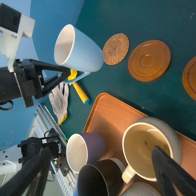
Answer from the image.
Prompt: I'm trying to aim at the light blue mug seen at (82, 52) — tell me the sideways and up/down shift. Give it in m. No need to be exact. Number only. Use signs: + is right and up.
Response: (-0.03, +0.05)

Prompt: tell me up or down in the wrist image to point at the woven coaster seen at (115, 48)
Response: up

Prompt: Is the woven coaster seen at (115, 48) leftward or rightward of the gripper?
Response: right

Prompt: Forward distance along the gripper's axis, fingertips to the light blue mug seen at (82, 52) in m? No need to be exact. Number only.
Response: 0.17

